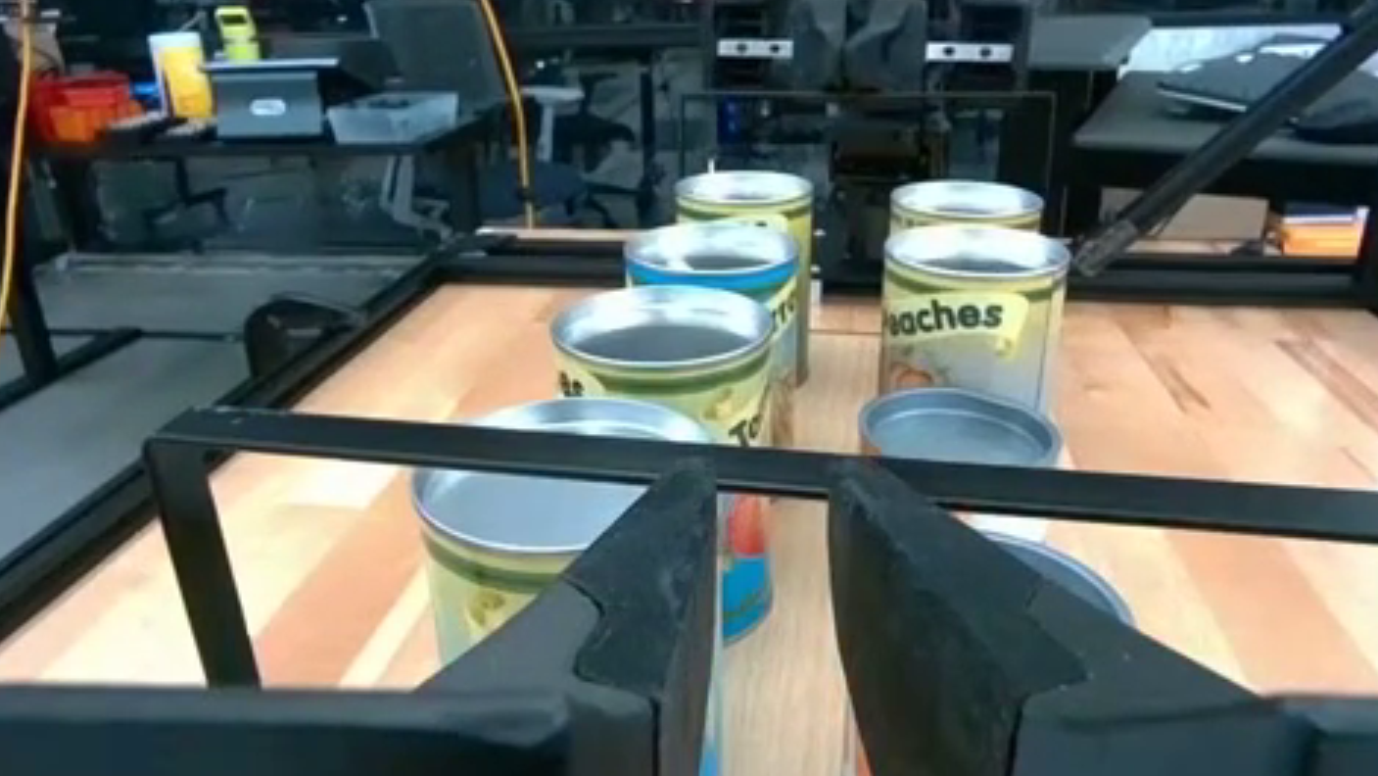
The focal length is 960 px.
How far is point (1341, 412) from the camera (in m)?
0.54
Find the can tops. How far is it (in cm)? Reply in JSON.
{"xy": [671, 365], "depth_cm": 26.2}
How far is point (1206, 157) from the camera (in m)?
0.68
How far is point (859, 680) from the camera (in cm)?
9.1
